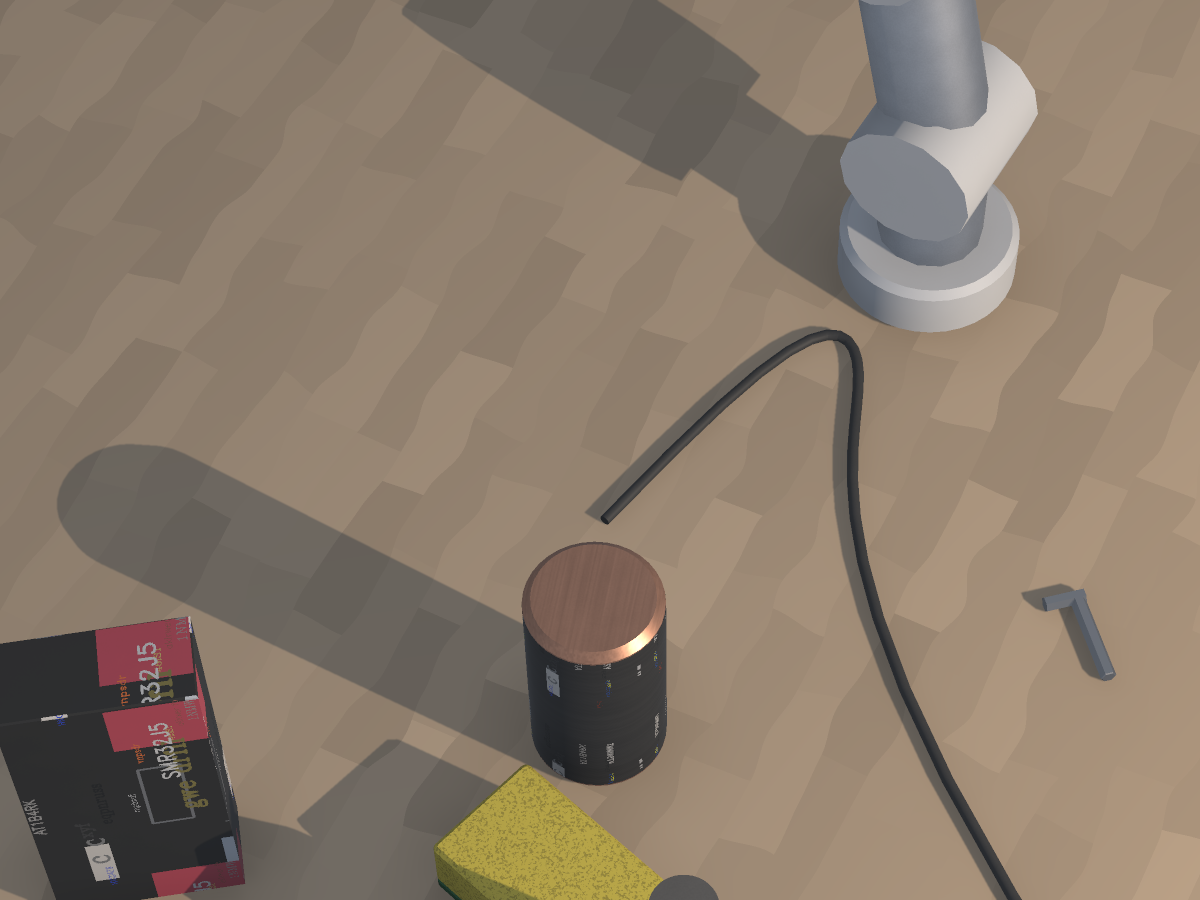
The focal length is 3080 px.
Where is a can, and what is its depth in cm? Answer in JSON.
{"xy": [596, 662], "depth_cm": 138.7}
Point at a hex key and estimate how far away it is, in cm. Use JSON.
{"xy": [1085, 626], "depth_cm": 152.4}
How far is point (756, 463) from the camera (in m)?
1.592
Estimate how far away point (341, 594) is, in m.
1.551
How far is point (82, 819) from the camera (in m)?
1.384
